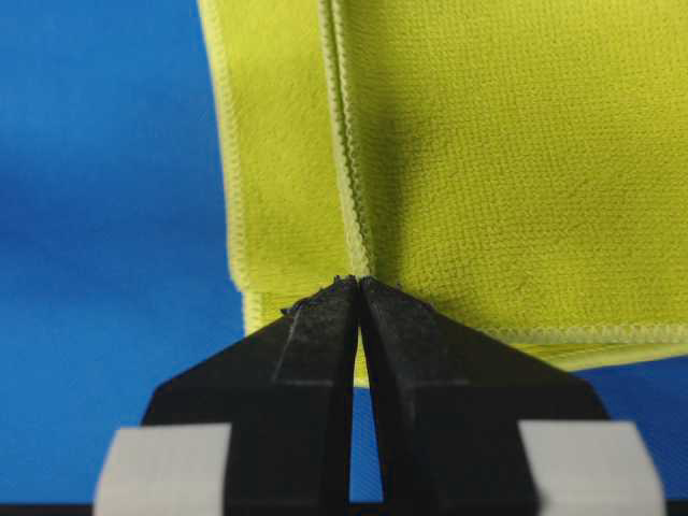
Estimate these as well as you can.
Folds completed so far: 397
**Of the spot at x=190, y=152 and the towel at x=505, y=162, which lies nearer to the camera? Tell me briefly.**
I'd say the towel at x=505, y=162.

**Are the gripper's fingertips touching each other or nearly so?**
Yes, they look closed.

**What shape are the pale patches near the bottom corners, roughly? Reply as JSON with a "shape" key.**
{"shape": "four-sided"}

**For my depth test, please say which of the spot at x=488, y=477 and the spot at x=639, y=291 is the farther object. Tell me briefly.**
The spot at x=639, y=291 is deeper.

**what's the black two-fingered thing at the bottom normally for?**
gripping and picking things up

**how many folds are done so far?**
397 folds

